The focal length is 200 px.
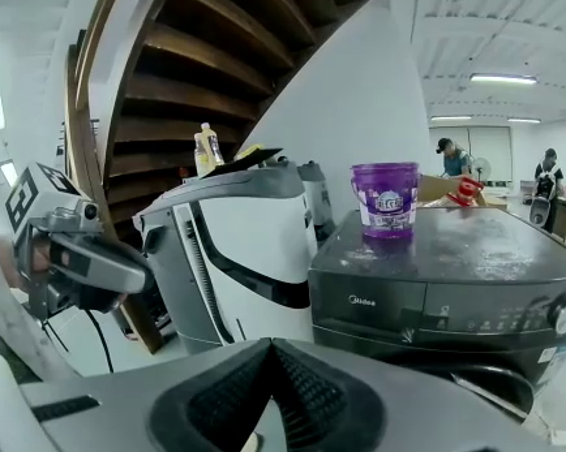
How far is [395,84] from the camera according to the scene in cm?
135.3

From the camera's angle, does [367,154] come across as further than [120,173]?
Yes

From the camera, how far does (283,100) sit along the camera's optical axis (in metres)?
1.660

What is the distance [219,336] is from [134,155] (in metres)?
1.389

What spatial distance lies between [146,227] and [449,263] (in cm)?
92.0

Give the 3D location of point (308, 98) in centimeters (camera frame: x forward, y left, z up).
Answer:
(159.2, -22.8, 112.7)

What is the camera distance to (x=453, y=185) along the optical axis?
104.6cm

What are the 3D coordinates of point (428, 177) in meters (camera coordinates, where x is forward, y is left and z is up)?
(1.125, -0.947, 0.332)

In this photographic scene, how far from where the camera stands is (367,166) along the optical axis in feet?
1.436

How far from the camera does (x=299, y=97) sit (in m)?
1.610

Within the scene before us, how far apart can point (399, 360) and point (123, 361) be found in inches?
74.56

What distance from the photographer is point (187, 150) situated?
161.7cm

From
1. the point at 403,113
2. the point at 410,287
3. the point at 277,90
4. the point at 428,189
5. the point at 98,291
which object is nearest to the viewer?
the point at 98,291

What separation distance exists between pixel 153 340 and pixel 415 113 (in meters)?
2.826

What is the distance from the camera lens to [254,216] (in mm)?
584

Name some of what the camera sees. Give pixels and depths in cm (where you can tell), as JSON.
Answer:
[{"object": "purple tub", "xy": [384, 201], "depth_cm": 43.8}, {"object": "stair", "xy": [231, 37]}, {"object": "dark washing machine", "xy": [453, 284], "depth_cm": 24.1}]

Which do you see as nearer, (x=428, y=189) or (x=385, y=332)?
(x=385, y=332)

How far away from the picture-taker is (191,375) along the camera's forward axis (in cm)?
5.5
